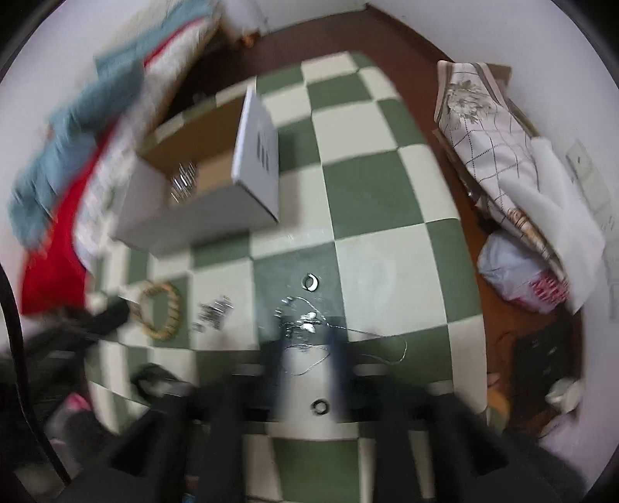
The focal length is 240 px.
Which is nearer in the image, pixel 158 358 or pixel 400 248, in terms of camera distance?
pixel 400 248

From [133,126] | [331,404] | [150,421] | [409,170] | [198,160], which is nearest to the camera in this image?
[150,421]

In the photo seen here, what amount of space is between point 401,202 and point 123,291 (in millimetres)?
366

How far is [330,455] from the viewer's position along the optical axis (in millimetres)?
148

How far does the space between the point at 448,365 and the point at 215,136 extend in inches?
12.56

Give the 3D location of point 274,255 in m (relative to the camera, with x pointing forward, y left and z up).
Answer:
(0.207, 0.030, 0.006)

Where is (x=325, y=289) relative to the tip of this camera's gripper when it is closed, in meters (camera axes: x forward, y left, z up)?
(0.057, -0.012, 0.016)

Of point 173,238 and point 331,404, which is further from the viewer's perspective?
point 173,238

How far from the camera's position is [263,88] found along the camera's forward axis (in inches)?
11.31

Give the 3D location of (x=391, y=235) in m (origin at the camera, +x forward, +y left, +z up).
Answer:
(0.181, -0.066, 0.022)

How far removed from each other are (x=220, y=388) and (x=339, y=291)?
0.402 ft

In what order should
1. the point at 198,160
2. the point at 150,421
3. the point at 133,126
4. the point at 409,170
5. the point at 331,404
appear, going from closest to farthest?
the point at 150,421
the point at 331,404
the point at 409,170
the point at 198,160
the point at 133,126

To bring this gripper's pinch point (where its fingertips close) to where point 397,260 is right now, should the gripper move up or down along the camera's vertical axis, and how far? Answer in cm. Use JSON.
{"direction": "up", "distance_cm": 3.9}

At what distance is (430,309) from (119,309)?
21.9cm

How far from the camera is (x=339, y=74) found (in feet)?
0.825

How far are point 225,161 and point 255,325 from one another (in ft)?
0.635

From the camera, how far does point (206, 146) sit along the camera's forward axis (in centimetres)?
24.6

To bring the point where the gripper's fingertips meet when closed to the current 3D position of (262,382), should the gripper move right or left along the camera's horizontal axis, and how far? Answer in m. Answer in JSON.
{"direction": "left", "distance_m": 0.019}

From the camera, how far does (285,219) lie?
21.3 centimetres

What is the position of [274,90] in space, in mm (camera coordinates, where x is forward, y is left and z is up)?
(277, 49, 250)

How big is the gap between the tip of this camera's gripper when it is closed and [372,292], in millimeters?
67

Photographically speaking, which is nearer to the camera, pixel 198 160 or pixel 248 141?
pixel 248 141

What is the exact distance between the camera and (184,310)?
0.223m

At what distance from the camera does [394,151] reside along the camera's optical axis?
198 millimetres

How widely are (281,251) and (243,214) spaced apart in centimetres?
4.6

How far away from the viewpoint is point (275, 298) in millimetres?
196

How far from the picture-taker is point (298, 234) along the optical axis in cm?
20.5
